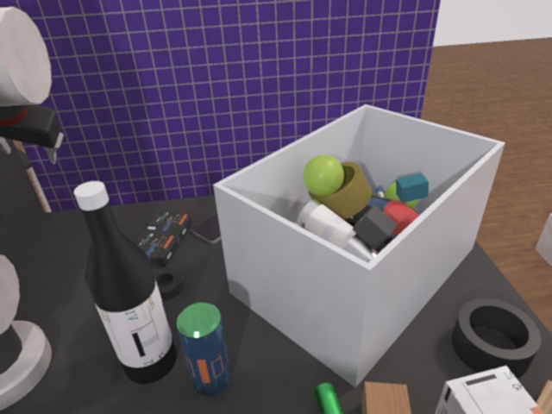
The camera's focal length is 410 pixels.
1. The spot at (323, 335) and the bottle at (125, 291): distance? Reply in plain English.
The 3D distance between the spot at (323, 335) and the bottle at (125, 291) comes to 26.2 cm.
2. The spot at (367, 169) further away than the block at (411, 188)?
yes
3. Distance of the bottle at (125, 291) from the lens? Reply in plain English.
In this image, the depth of the bottle at (125, 291) is roughly 47.9 cm.
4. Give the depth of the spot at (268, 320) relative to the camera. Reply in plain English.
Along the camera's viewing axis, the spot at (268, 320) is 65.7 cm out.
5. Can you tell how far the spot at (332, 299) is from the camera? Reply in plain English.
The camera depth at the spot at (332, 299) is 50.8 cm.
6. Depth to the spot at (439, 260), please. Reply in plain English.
From where the picture was taken, the spot at (439, 260) is about 63.2 cm away.
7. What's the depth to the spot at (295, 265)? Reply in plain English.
The spot at (295, 265) has a depth from the camera of 53.2 cm.
